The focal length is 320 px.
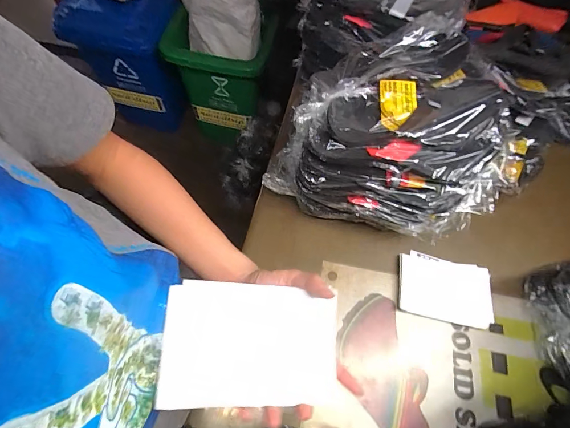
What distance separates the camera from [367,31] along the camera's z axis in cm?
60.5

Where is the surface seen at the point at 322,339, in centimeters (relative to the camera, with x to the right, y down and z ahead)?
(3.6, 11.8, 30.3)

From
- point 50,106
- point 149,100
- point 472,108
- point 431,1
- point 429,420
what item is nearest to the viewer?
point 50,106

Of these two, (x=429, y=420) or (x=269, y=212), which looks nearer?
(x=429, y=420)

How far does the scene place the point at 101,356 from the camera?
8.35 inches

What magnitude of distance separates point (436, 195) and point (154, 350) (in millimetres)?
434

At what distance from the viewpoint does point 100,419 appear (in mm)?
220

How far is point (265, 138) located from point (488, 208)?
91.2cm

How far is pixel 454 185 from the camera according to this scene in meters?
0.478

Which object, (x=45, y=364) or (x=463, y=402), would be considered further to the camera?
(x=463, y=402)

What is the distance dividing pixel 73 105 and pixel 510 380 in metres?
0.719

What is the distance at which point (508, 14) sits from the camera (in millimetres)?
973

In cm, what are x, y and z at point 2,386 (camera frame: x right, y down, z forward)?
(-12.7, 7.7, 14.5)

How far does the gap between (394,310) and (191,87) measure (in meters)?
1.124

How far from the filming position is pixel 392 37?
549 mm

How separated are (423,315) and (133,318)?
0.505 meters

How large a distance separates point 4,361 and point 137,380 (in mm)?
148

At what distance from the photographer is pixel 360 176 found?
49.1 centimetres

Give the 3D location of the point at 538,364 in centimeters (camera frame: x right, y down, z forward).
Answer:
(43.5, 25.7, 55.1)

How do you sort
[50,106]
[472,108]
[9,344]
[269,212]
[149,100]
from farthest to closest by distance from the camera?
[149,100] → [269,212] → [472,108] → [50,106] → [9,344]

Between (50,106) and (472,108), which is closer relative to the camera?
(50,106)

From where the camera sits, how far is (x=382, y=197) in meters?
0.509

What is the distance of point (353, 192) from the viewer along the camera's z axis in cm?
51.9
